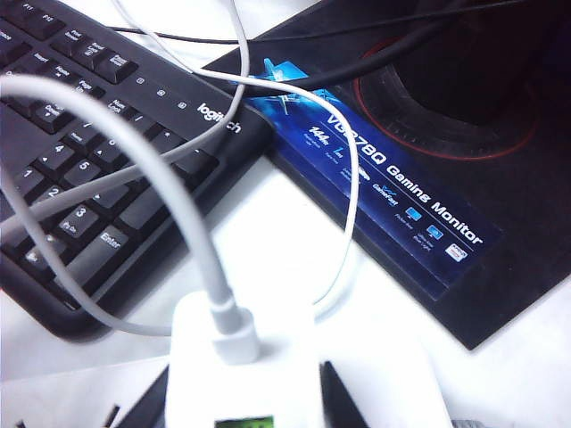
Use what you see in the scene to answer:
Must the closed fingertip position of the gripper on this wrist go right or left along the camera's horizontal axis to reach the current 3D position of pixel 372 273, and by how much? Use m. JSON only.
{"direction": "right", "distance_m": 0.049}

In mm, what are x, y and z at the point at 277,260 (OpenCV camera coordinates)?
(-7, 24, 204)

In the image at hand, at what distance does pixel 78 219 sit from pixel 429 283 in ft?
0.538

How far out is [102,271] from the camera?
17.6cm

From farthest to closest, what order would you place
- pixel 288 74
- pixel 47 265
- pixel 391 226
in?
pixel 288 74 → pixel 391 226 → pixel 47 265

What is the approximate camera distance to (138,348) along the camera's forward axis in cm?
17.7

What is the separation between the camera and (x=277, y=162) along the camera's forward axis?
0.757ft

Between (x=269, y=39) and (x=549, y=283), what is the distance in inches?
8.66

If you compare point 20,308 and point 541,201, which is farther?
point 541,201

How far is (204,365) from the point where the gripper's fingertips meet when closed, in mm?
13

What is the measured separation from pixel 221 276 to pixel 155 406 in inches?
1.14

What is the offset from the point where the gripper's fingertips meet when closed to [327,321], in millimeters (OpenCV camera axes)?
(26, 13, 92)

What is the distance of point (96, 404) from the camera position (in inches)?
6.07

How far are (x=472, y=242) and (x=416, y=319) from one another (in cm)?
4.9

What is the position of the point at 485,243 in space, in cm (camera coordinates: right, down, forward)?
(9.6, 1.5, 20.1)

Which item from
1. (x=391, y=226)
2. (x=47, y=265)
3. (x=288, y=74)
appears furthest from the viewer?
(x=288, y=74)

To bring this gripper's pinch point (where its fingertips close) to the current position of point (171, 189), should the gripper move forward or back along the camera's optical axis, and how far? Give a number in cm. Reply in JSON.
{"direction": "back", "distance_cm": 2.6}

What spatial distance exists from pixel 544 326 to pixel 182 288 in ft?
0.558

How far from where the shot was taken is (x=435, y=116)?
245 mm

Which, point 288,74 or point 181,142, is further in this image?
point 288,74

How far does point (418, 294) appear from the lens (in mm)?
190

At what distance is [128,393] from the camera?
157 mm

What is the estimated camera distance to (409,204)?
21.1cm

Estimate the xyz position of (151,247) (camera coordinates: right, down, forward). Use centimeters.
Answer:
(-6.4, 1.6, 18.5)

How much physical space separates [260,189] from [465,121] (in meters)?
0.129

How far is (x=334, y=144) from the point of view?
0.232 metres

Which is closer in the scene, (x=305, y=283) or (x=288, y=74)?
(x=305, y=283)
